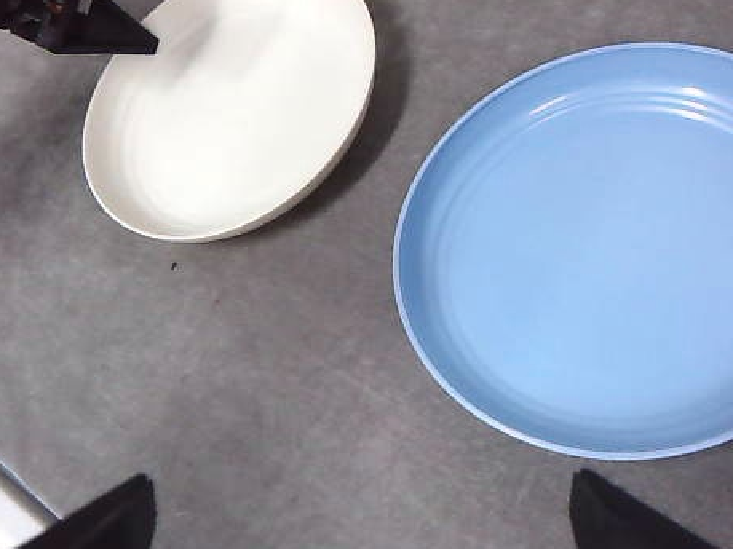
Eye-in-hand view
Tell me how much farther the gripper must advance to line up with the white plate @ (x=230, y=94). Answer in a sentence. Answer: It's 37.8 centimeters.
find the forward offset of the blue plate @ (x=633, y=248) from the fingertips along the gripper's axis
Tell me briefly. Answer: Still 21.8 centimeters.
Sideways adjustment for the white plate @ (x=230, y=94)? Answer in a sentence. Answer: My estimate is 8.4 centimeters to the left.
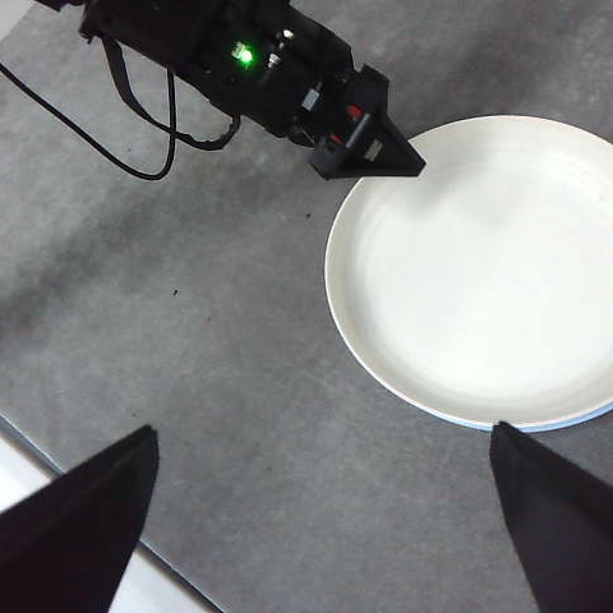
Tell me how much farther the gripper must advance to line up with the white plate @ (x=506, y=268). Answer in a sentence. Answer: It's 24.5 centimeters.
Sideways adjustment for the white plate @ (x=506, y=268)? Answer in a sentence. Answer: My estimate is 11.5 centimeters to the right.
